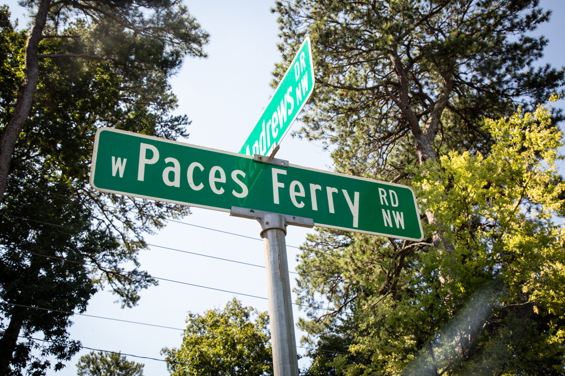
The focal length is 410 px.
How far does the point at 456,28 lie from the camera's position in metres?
12.1

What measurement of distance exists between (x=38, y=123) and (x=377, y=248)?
1293cm

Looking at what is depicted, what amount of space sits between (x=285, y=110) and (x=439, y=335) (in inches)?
283

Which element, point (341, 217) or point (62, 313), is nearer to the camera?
point (341, 217)

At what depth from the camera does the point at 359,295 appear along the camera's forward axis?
13680 mm

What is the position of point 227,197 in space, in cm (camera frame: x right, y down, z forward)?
(-30, 5, 217)

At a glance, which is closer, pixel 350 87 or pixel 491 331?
pixel 491 331

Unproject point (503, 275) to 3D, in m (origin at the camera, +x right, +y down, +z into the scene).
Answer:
(3.96, 1.57, 7.30)

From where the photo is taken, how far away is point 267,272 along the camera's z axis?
193 cm

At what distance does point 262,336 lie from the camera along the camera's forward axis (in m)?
26.6

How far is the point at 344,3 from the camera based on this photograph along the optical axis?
42.1 ft

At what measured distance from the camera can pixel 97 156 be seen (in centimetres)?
203

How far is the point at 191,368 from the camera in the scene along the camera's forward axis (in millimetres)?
25250

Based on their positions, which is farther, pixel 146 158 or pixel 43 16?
pixel 43 16

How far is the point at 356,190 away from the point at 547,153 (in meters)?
7.24

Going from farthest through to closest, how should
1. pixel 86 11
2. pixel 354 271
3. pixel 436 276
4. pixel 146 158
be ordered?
pixel 86 11 → pixel 354 271 → pixel 436 276 → pixel 146 158

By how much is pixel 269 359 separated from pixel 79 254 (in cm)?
1655

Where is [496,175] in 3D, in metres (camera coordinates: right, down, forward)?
(4.18, -0.24, 7.96)

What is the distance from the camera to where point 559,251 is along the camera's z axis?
24.7 feet

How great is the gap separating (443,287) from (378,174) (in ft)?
23.2

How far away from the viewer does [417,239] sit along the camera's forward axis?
2.70m

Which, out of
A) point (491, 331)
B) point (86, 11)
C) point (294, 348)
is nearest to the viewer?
point (294, 348)

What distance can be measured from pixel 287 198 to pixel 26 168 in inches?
618
